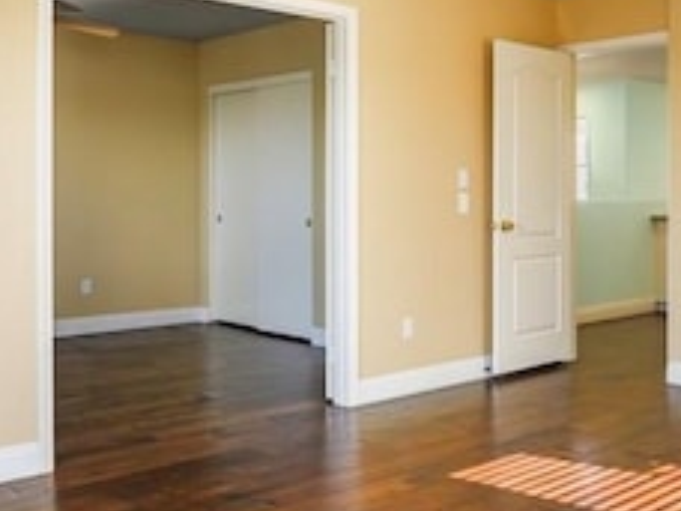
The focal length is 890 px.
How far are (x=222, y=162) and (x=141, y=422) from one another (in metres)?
3.59

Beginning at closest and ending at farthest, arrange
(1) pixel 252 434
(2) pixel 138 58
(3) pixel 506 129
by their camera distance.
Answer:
(1) pixel 252 434
(3) pixel 506 129
(2) pixel 138 58

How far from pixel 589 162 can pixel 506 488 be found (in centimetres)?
528

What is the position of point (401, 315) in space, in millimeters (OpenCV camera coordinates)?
(374, 336, 5142)

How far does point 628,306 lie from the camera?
27.0 ft

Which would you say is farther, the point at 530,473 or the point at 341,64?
the point at 341,64

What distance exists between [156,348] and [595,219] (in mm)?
4005

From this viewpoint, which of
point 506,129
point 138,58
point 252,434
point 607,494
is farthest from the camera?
point 138,58

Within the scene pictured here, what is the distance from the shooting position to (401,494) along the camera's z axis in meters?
3.47

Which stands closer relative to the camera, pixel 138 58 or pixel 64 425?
pixel 64 425

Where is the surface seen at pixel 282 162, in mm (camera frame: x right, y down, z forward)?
(-442, -764, 7243)

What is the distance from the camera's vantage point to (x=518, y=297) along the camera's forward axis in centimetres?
562

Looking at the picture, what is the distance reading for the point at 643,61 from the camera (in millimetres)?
7625

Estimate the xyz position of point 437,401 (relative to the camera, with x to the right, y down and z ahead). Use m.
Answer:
(0.56, 0.81, 4.96)

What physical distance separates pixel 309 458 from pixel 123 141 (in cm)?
445

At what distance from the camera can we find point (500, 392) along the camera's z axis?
514cm

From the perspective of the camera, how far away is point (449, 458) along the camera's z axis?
12.8ft

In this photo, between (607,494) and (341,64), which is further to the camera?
(341,64)

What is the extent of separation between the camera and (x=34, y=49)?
3776 millimetres

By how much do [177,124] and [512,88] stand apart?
138 inches

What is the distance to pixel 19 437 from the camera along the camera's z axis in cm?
384

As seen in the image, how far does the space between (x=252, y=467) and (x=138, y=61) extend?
476 centimetres

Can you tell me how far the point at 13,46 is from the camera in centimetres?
373
